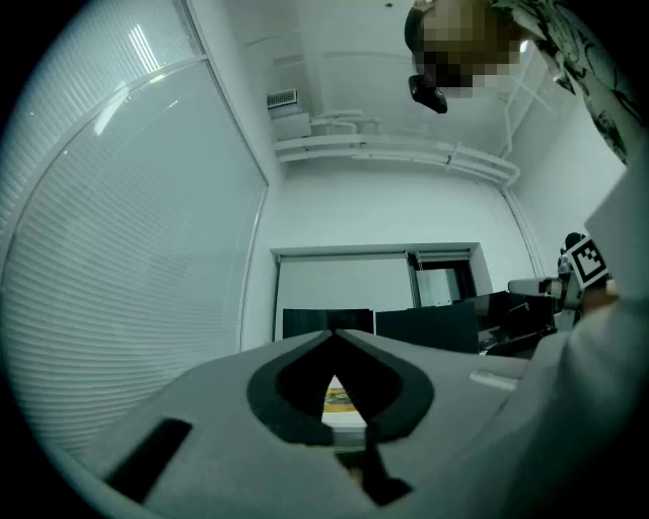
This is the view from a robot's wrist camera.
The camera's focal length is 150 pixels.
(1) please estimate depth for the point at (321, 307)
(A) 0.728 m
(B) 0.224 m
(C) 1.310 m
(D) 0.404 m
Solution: C
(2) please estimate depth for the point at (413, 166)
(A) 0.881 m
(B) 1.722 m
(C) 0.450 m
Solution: B
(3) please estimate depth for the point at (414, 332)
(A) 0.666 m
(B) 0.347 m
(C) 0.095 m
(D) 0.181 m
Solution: A
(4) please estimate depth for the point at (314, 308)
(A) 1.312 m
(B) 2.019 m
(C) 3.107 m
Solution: A
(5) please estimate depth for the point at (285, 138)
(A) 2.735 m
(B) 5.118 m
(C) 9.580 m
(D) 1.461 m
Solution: D
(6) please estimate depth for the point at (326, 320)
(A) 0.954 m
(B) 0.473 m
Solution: A
